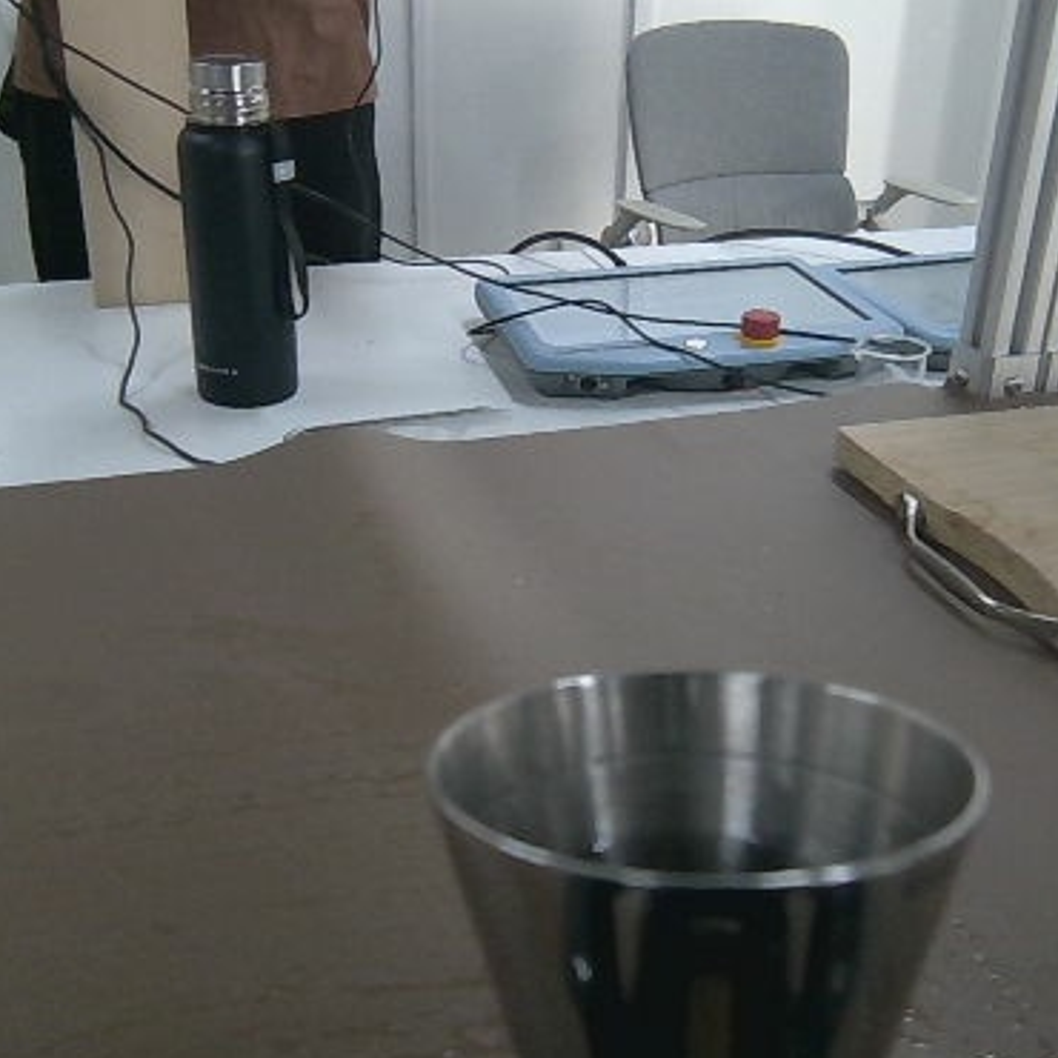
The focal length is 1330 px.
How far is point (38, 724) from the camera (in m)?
0.401
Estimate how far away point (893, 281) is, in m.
1.158
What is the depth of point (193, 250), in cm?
89.1
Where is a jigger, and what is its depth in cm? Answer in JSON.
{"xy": [730, 813], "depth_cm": 18.8}
